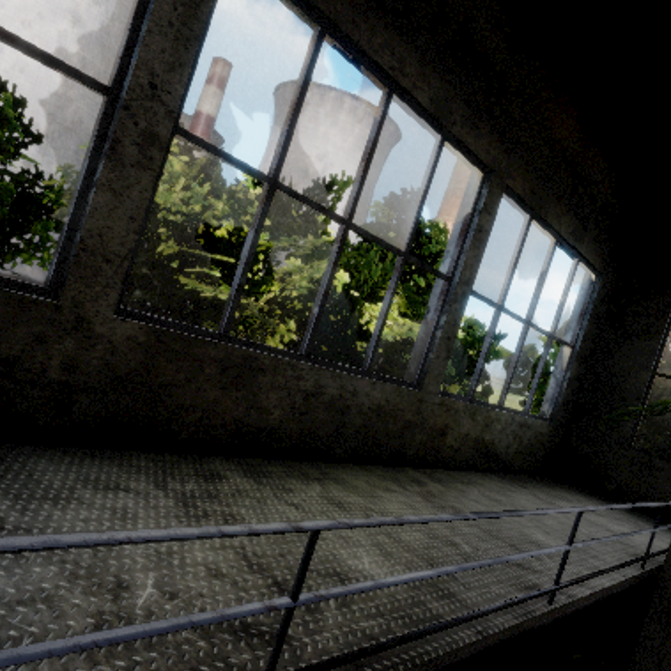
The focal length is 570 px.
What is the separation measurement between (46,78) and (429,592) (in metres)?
72.2

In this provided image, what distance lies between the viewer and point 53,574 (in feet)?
7.49

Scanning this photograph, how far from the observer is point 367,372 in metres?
5.83

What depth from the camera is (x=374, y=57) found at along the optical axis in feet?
15.8

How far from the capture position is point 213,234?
34.5 ft

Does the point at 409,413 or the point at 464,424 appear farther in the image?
the point at 464,424

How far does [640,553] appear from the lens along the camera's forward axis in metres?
6.08

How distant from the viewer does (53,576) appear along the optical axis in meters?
2.27

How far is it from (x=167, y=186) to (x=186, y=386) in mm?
6818

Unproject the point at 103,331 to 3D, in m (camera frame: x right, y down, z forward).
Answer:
(-1.51, -0.02, 3.73)

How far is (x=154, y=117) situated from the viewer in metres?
3.64

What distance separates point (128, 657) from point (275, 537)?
147cm

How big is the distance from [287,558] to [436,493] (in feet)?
9.97

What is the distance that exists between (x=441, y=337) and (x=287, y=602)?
4.96 meters

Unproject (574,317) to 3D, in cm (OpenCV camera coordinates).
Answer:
(408, -30, 959)

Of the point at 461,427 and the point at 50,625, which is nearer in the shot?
the point at 50,625

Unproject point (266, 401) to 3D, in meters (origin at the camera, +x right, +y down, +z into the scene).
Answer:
(-0.59, 0.56, 4.86)

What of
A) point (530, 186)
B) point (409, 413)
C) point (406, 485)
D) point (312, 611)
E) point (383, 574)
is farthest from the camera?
point (530, 186)

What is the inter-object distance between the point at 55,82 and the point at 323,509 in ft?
234

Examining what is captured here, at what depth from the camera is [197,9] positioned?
3.67 m

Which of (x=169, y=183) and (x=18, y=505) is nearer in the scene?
(x=18, y=505)

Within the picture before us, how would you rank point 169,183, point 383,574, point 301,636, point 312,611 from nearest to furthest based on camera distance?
1. point 301,636
2. point 312,611
3. point 383,574
4. point 169,183

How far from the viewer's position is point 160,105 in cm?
365
